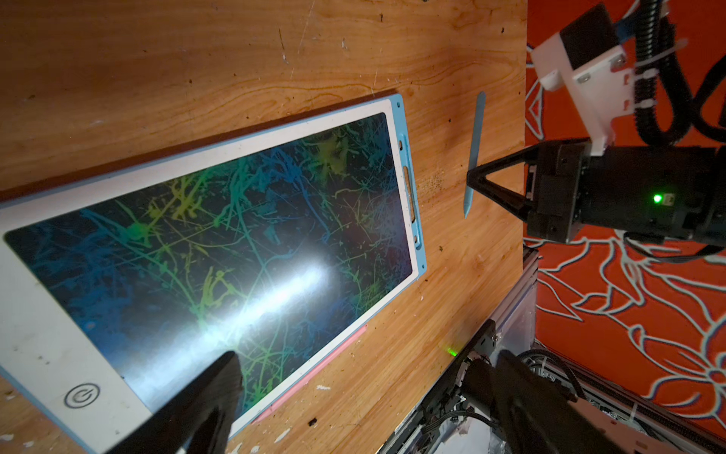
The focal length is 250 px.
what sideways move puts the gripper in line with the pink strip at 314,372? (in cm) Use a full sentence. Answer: Relative to the jaws, the side-to-side position of the pink strip at 314,372 is 4.7 centimeters to the left.
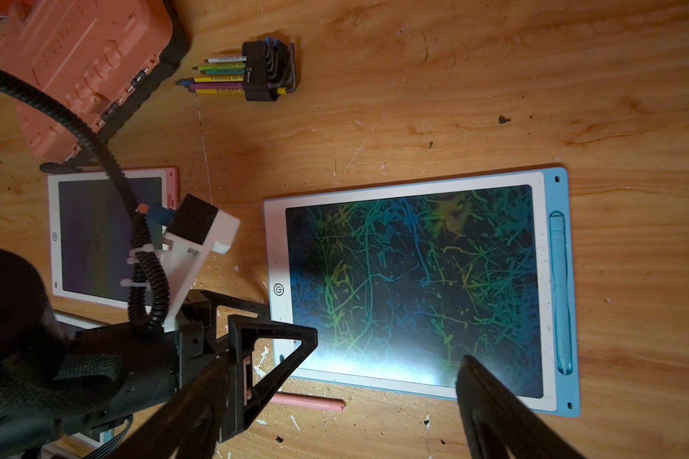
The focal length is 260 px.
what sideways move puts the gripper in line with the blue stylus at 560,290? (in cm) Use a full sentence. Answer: Relative to the jaws, the side-to-side position of the blue stylus at 560,290 is 17.3 centimeters to the right.
